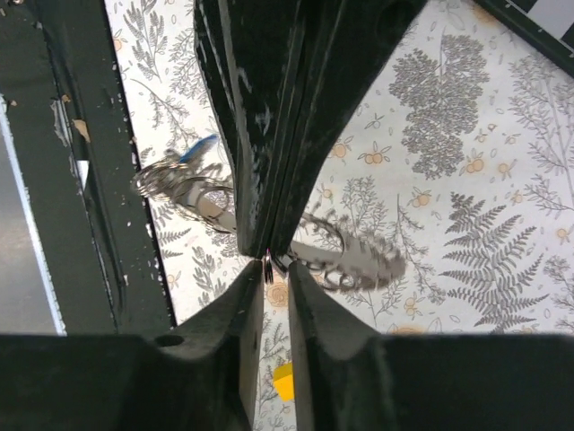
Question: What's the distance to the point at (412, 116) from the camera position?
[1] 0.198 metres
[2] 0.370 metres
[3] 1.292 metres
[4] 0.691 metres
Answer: 2

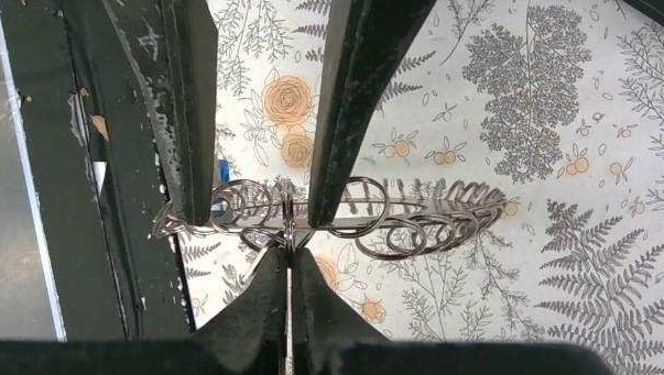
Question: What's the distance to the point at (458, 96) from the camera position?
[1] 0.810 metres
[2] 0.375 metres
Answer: 2

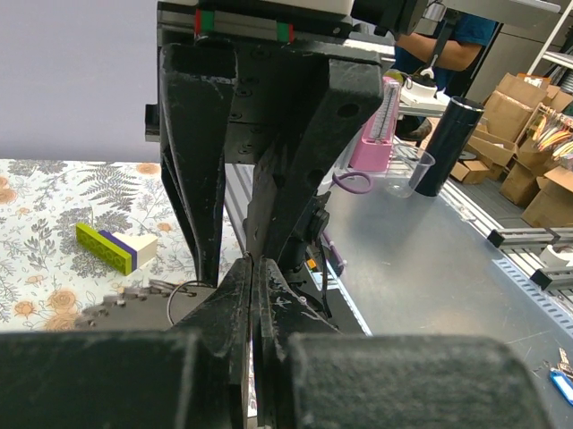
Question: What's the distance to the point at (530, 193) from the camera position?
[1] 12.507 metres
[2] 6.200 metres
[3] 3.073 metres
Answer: 3

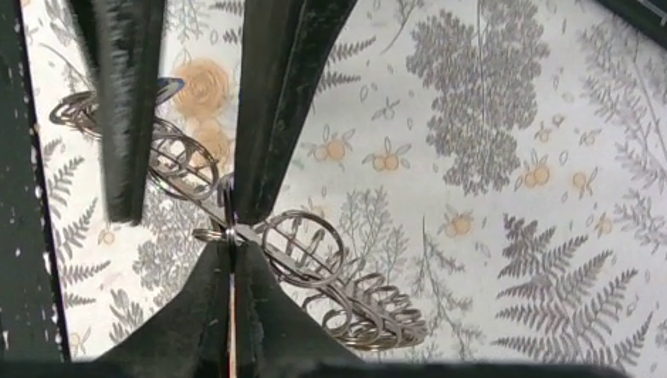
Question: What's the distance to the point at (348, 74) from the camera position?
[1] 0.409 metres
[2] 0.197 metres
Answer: 1

